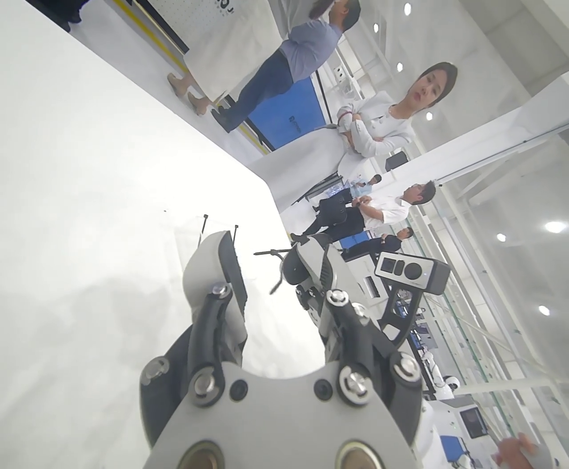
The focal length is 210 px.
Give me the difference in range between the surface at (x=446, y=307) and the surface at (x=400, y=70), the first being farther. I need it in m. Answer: 0.51 metres
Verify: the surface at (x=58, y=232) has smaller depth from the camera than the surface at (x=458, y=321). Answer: Yes
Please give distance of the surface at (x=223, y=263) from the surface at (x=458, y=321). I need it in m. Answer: 5.18 metres
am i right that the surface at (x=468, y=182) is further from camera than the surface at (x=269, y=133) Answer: Yes
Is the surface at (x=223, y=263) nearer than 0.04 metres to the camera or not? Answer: No
